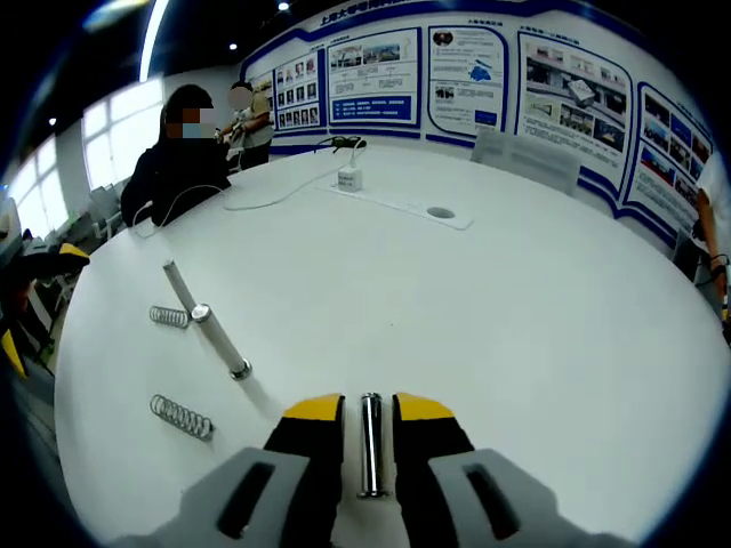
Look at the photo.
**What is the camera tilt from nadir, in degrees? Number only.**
53

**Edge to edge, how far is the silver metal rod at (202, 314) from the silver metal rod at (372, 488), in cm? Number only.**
7.5

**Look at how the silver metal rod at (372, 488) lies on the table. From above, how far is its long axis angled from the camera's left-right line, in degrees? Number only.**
89

